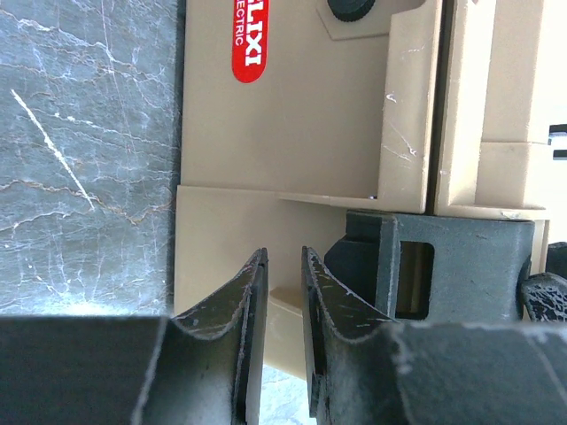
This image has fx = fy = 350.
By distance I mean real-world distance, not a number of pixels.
Prompt: need distance pixel (517,265) to pixel (191,182)
Response: About 7.4 inches apart.

Prompt: Distance of pixel (110,32) from the lens?
Response: Depth: 7.7 inches.

Prompt: dist pixel (432,30) to pixel (219,52)?
Response: About 5.2 inches, straight-line.

Prompt: distance from camera to pixel (432,30)?
Response: Approximately 5.2 inches.

